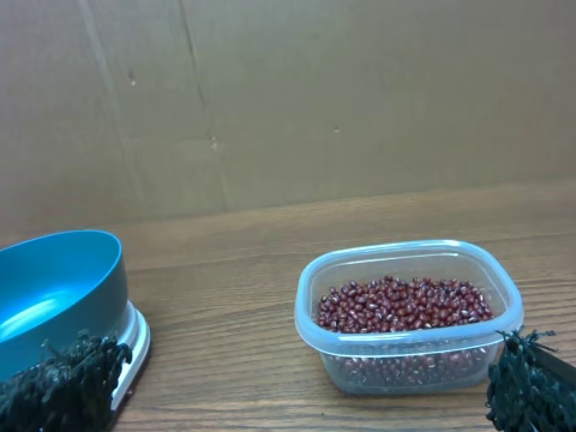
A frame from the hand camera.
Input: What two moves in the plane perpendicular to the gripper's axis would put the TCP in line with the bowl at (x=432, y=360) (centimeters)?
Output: right 7.9 cm, then down 12.1 cm
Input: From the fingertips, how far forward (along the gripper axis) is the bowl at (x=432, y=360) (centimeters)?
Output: 12.0 cm
